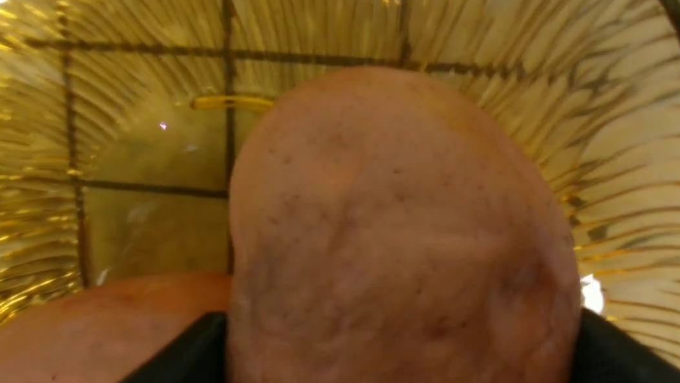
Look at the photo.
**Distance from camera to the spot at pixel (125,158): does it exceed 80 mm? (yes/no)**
Yes.

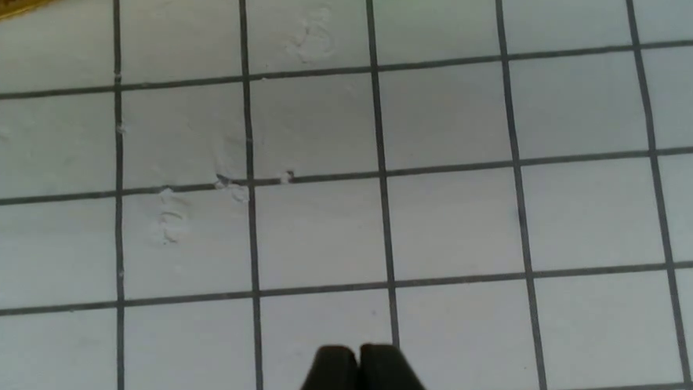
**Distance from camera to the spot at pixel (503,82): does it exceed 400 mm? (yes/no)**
No.

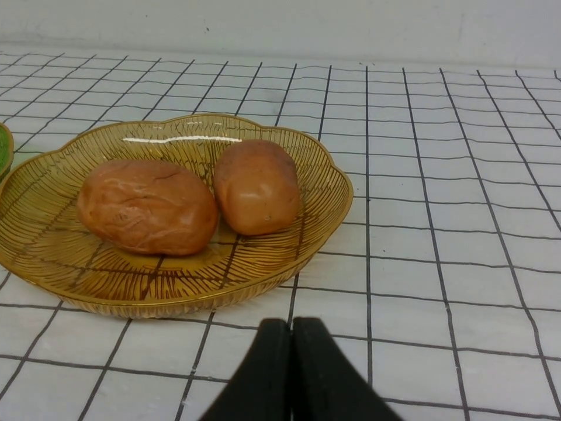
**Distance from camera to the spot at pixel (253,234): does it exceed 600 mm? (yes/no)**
No.

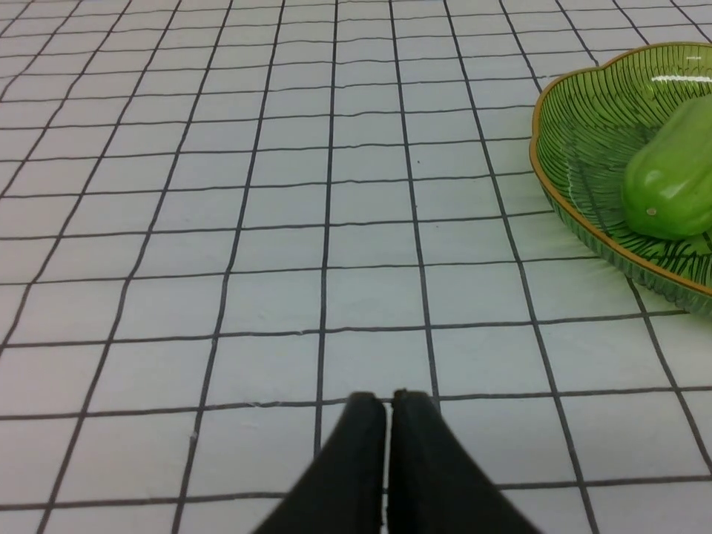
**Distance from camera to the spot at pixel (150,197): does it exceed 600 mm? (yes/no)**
No.

